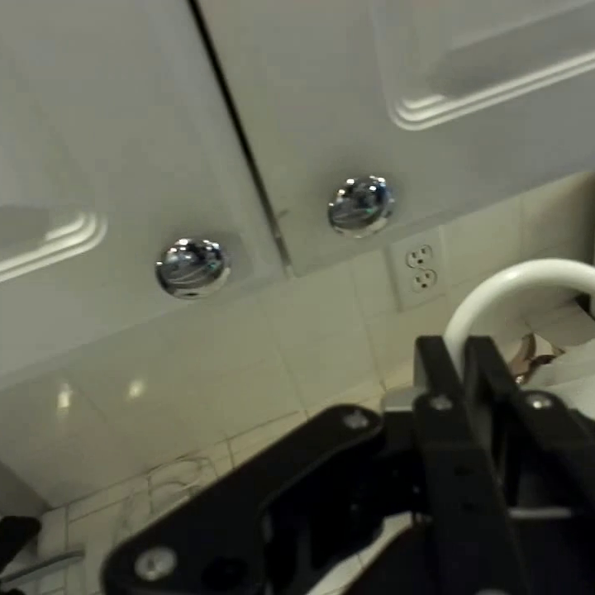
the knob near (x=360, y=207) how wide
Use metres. That'd be about 0.030 metres.
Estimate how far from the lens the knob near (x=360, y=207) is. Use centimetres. Depth: 26.5 centimetres.
